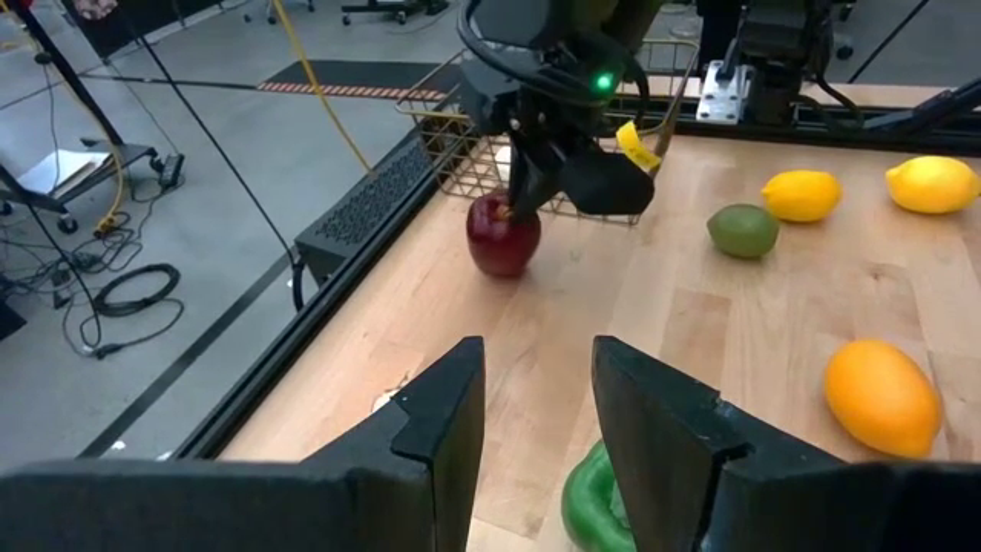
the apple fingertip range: 34.5 cm
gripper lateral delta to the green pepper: right: 4.1 cm
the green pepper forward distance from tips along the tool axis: 10.1 cm
